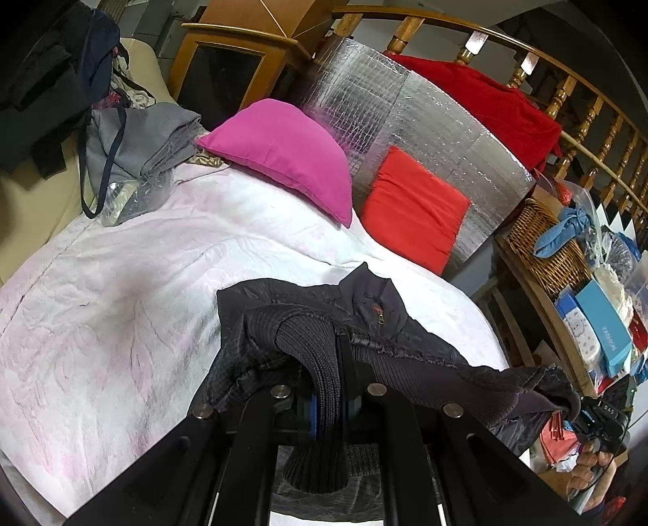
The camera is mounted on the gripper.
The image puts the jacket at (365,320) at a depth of 43.4 cm.
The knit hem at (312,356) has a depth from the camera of 10.1 cm.
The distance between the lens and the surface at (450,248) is 84.5 cm.
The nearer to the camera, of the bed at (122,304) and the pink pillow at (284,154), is the bed.
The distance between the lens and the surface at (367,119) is 76.7 cm.
